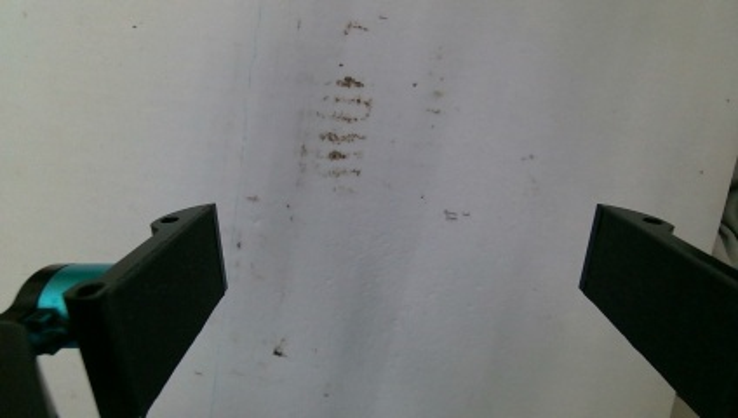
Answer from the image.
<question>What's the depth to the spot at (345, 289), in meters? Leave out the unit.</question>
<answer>0.245</answer>
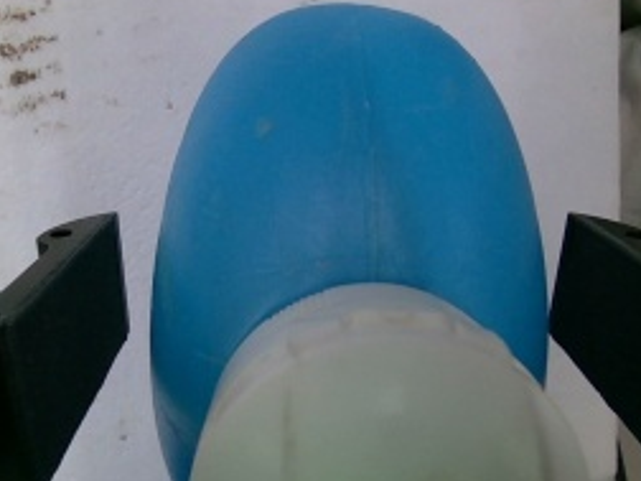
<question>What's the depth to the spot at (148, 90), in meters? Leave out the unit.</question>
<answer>0.216</answer>
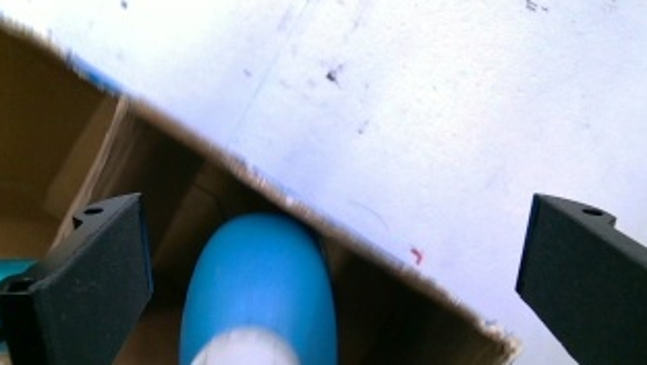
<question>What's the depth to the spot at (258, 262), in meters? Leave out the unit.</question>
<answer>0.145</answer>
